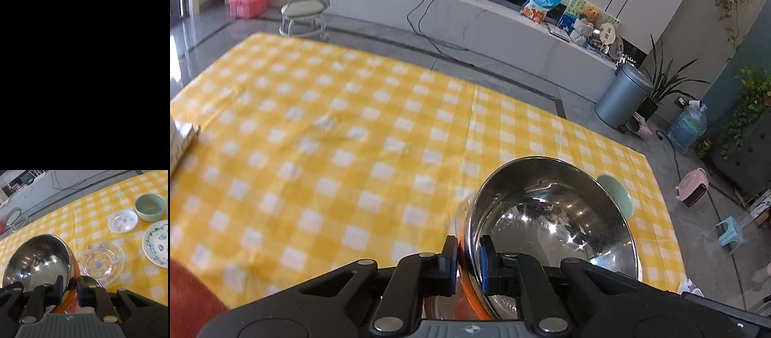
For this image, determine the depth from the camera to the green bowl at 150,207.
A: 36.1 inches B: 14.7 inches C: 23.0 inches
B
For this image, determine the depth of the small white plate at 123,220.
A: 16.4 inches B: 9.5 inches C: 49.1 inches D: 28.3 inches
A
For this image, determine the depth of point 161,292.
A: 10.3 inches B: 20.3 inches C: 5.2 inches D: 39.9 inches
A
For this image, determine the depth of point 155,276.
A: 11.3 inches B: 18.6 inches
A
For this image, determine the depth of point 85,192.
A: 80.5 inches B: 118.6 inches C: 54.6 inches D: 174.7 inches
C
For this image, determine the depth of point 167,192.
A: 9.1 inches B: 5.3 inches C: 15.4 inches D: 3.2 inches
C
